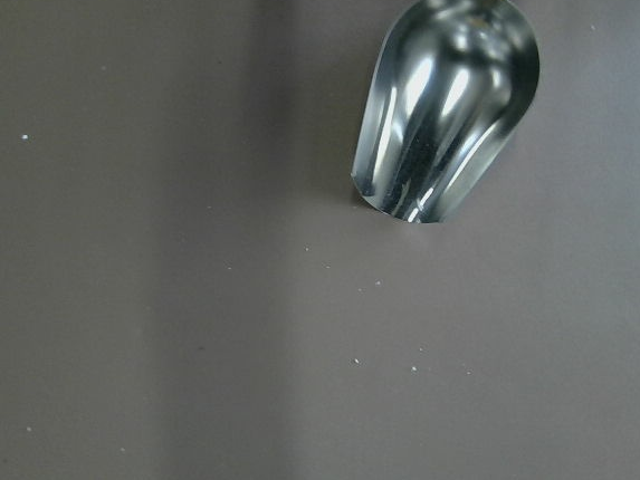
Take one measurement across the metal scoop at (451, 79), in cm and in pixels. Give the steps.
True size ≈ 9.7 cm
Edges: (378, 59), (529, 101)
Apparent size = √((529 - 378)² + (101 - 59)²) = 157 px
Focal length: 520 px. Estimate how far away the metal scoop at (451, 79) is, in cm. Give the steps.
Distance from the camera = focal length · true size / apparent size = 520 · 9.7 / 157 = 32.1 cm
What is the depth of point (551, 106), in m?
0.351
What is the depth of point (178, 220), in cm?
35.1
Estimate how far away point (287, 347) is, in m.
0.355
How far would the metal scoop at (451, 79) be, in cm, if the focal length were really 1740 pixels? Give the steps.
Distance from the camera = focal length · true size / apparent size = 1740 · 9.7 / 157 = 107.5 cm
